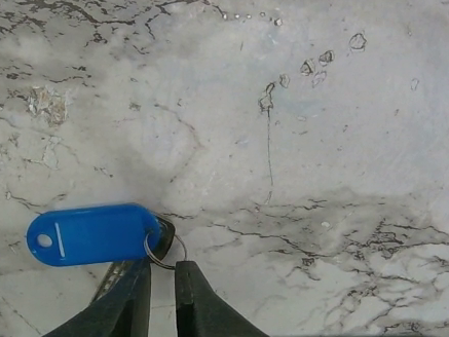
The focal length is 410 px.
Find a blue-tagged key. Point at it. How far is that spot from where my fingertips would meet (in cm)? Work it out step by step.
Where the fingertips would meet: pixel (163, 267), depth: about 14.9 cm
Blue-tagged key: pixel (105, 233), depth: about 14.7 cm
Forward = object depth - fingertip depth = 14.7 - 14.9 = -0.2 cm
Right of the fingertips: about -2.1 cm
Down from the fingertips: about -1.2 cm
Total distance = sqrt(forward^2 + right^2 + down^2) = sqrt((-0.2)^2 + (-2.1)^2 + (-1.2)^2) = 2.4 cm
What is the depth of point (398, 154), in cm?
15.7
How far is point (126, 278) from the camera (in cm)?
12.0
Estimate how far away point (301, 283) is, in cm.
17.6
